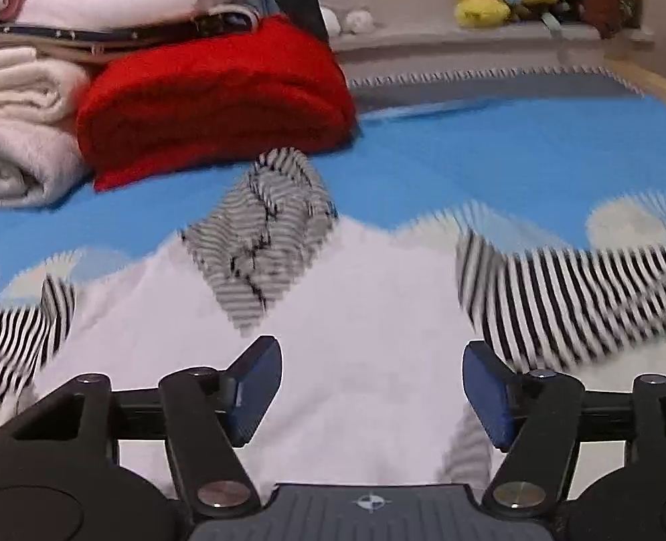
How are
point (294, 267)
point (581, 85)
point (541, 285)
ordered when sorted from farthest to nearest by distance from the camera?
point (581, 85) > point (294, 267) > point (541, 285)

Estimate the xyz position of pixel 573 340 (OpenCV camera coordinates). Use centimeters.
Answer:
(23.2, 7.1, 44.0)

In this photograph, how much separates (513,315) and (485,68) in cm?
106.7

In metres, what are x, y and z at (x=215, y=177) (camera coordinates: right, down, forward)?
(-0.233, -0.179, 0.946)

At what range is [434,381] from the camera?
433 mm

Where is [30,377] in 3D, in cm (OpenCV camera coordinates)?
(-35.8, 13.0, 49.9)

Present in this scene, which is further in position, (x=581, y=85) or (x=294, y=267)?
(x=581, y=85)

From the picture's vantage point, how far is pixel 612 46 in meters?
1.220

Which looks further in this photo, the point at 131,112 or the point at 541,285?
the point at 131,112

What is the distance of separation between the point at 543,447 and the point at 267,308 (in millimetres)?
517

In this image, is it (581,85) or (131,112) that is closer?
(131,112)

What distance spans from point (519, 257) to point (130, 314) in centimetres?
48.6

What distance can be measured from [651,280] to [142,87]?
897 millimetres

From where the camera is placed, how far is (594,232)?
0.607 meters

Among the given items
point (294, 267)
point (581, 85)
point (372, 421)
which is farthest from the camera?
point (581, 85)

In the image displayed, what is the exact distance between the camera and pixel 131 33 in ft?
2.996

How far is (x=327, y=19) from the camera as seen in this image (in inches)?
50.69

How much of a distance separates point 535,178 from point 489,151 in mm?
140

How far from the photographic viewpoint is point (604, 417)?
77 mm

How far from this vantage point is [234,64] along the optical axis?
0.854 m

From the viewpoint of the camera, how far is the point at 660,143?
80.1 centimetres

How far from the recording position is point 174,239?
27.30 inches

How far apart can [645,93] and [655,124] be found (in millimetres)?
242
